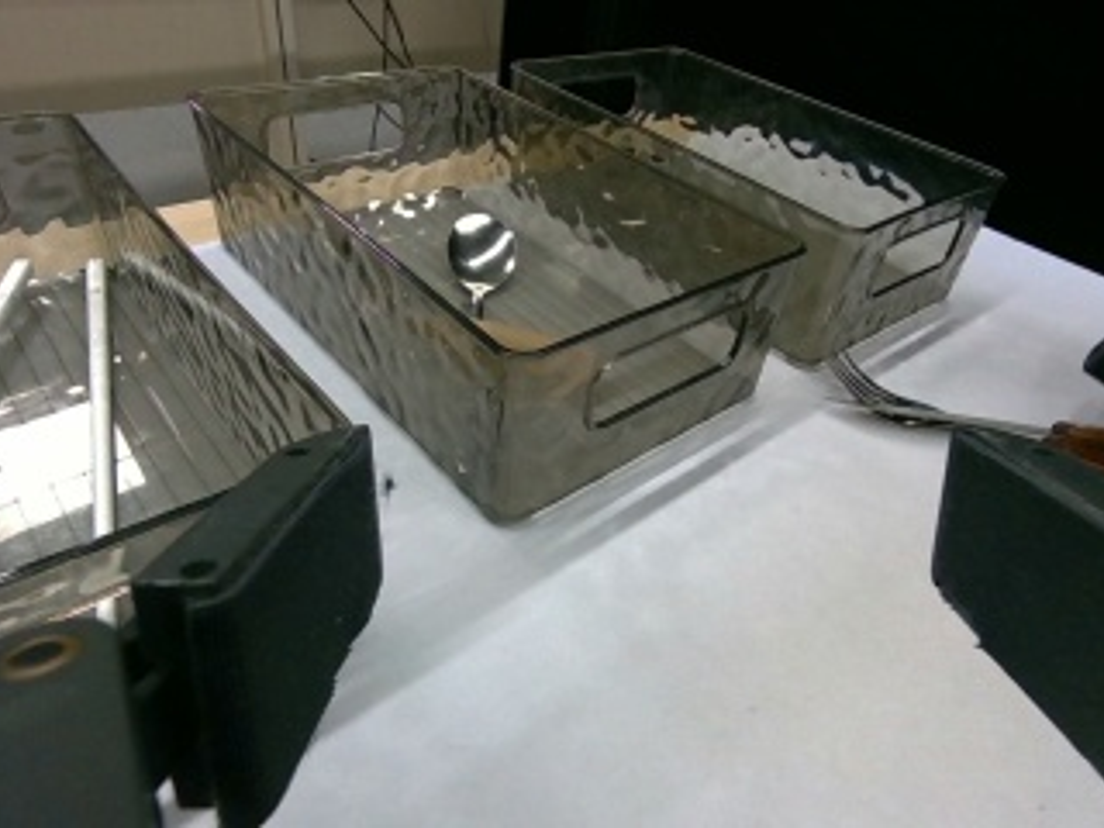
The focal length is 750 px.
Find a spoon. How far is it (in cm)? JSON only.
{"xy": [481, 239], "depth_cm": 38.3}
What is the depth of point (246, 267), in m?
0.377
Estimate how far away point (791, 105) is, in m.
0.493
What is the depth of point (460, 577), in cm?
25.0
